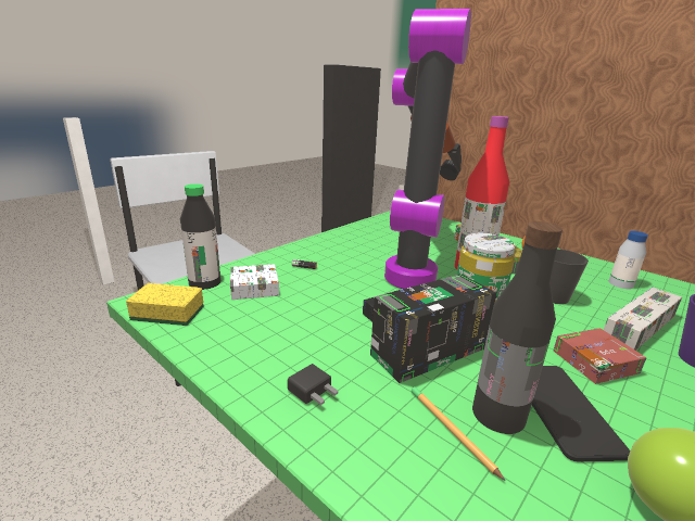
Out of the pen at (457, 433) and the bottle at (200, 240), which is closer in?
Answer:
the pen
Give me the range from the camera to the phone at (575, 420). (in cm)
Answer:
45.9 cm
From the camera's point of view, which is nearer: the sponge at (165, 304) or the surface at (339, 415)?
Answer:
the surface at (339, 415)
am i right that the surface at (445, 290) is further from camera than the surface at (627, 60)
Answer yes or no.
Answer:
no
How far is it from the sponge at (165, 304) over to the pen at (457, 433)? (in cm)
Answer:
44.1 cm
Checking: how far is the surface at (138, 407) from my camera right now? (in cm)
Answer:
153.9 cm
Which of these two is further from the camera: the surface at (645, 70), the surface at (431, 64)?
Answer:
the surface at (645, 70)
